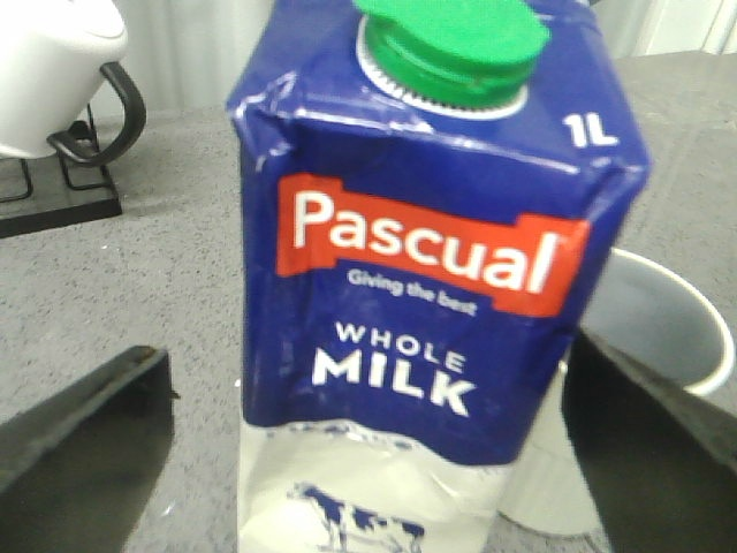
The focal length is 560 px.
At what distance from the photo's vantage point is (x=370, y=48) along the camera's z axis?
0.093 meters

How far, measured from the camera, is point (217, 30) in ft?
1.747

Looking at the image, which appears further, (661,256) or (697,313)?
(661,256)

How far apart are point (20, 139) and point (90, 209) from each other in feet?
0.228

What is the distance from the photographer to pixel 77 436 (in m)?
0.070

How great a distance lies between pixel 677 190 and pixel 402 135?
1.594 ft

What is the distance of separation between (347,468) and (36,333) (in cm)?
23.2

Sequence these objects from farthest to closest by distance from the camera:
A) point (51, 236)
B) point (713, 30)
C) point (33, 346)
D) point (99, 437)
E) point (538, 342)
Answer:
point (713, 30), point (51, 236), point (33, 346), point (538, 342), point (99, 437)

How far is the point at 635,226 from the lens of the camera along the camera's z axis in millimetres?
440

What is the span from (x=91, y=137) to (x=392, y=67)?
0.422 metres

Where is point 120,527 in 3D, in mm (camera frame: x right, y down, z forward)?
(-35, 39, 80)

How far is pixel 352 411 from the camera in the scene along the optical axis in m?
0.127

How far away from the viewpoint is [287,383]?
12.3 centimetres

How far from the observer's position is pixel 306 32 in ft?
0.328

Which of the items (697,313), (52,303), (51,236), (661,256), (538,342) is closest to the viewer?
(538,342)

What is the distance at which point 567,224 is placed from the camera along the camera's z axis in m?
0.086

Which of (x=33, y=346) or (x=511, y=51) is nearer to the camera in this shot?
(x=511, y=51)

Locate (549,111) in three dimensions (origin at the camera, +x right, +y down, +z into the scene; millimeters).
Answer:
(29, -22, 90)

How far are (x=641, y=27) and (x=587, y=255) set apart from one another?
0.818 meters

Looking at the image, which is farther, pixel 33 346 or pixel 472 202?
pixel 33 346

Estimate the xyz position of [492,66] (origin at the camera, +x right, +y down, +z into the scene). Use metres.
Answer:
(0.018, -0.027, 0.083)

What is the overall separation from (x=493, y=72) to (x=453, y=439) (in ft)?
0.262

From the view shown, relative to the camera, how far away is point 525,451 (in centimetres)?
20.7
